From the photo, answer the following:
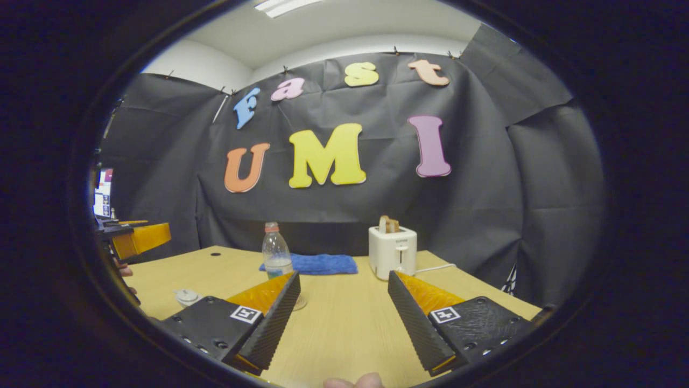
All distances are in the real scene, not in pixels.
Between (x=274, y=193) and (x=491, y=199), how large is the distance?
0.968 metres

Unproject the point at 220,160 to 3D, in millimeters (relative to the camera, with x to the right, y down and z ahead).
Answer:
(-878, -304, 947)

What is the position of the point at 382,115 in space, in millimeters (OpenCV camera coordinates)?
(176, -447, 715)

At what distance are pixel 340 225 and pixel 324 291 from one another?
33.1 cm

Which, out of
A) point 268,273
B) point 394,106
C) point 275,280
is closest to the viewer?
point 275,280

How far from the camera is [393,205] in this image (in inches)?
25.81

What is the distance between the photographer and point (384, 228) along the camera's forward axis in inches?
21.11

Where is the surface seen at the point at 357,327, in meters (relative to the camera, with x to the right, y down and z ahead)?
(0.022, 0.279, 0.240)

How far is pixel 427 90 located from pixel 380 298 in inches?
40.66

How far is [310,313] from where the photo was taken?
11.64 inches

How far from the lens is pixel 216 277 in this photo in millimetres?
399

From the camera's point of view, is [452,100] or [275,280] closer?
[275,280]

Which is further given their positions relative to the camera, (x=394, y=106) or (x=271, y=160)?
(x=271, y=160)

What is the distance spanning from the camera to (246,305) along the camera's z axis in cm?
7.2

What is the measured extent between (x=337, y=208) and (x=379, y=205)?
16.7 centimetres

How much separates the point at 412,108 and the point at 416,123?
0.125 m

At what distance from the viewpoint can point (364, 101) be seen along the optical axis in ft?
2.470

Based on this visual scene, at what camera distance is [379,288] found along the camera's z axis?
1.337 ft

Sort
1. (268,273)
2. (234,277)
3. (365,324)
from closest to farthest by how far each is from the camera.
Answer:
(365,324) → (268,273) → (234,277)

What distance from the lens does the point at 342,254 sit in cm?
69.6

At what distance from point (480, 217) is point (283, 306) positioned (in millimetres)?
712

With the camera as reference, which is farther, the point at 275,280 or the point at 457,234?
the point at 457,234

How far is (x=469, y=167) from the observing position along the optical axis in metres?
0.555
